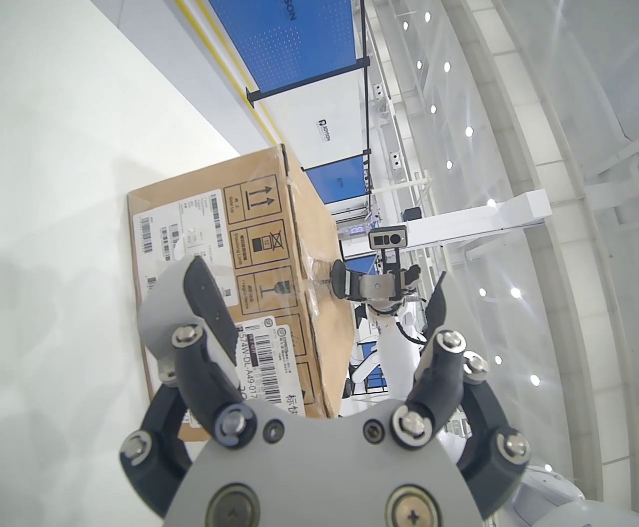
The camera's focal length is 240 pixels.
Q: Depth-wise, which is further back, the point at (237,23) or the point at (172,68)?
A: point at (237,23)
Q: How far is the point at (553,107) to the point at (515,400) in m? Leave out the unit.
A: 6.28
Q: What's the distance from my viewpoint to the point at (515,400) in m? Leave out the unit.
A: 5.22
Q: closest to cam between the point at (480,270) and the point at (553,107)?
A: point at (553,107)
